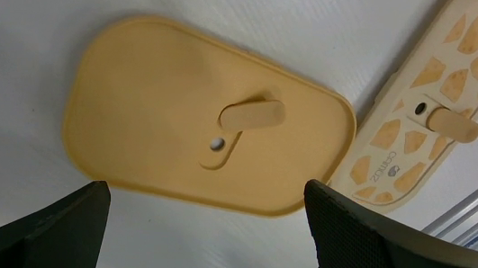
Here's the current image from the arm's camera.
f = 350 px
What is the forward (approach-axis) distance from the jaw tips to the plain orange lid at (205, 117)? Tell me briefly.
Answer:
6.5 cm from the fingertips.
